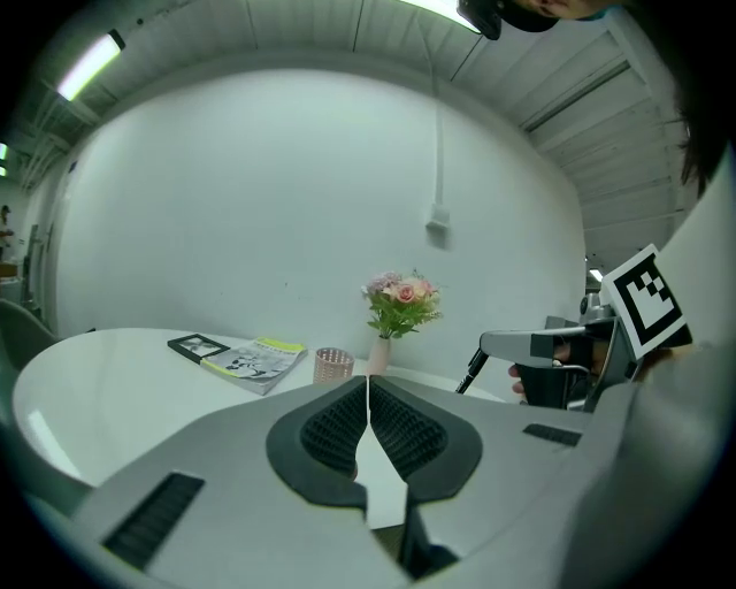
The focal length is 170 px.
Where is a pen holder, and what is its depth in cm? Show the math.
Position in the image: (334, 365)
Edges: (314, 365), (353, 365)
Apparent size = 353 - 314 = 39 px
True size ≈ 8.3 cm
Depth = focal length × true size / apparent size = 170 × 8.3 / 39 = 36.2 cm
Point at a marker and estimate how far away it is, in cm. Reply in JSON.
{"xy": [470, 372], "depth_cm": 16.7}
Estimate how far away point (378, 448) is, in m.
0.23
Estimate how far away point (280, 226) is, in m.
0.57
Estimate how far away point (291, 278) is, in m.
0.59
